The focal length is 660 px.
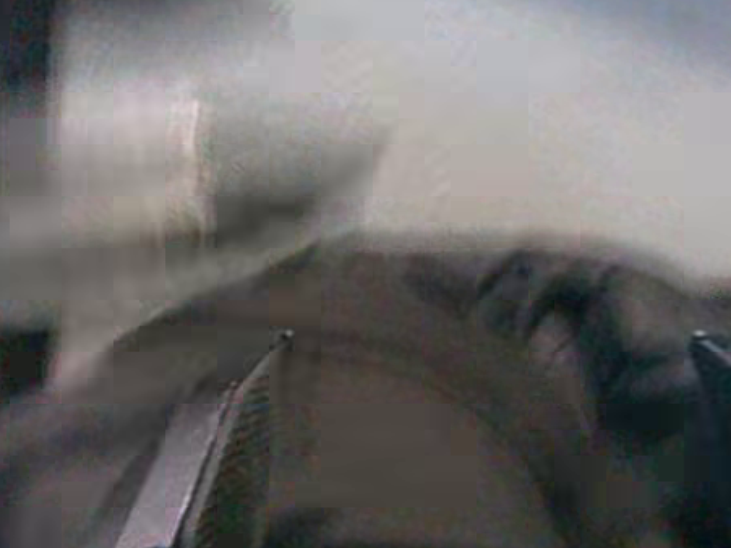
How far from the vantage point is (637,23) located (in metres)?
0.409

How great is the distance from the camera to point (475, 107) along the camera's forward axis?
0.409m

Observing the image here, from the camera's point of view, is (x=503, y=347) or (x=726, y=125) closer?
(x=503, y=347)

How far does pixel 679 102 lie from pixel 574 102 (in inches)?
3.36

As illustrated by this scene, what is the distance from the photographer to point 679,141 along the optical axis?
0.457 metres

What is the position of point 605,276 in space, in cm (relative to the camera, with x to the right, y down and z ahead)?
(10.0, 0.1, 26.7)

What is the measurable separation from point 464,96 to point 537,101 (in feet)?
0.171

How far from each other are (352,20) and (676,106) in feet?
0.787

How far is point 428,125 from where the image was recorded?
406 millimetres

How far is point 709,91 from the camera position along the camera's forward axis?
17.50 inches

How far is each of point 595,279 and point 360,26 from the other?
20.2 cm

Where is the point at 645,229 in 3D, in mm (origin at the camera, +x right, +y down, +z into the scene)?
(215, -34, 484)

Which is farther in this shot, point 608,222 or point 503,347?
point 608,222

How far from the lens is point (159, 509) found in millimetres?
74

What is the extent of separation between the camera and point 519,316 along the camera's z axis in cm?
26.2

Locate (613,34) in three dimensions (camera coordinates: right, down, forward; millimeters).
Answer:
(160, -155, 409)

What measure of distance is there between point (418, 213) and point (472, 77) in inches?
3.64

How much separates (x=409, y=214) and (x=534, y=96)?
0.111 metres

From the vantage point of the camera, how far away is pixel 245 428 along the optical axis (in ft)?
0.291

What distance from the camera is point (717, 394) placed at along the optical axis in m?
0.098
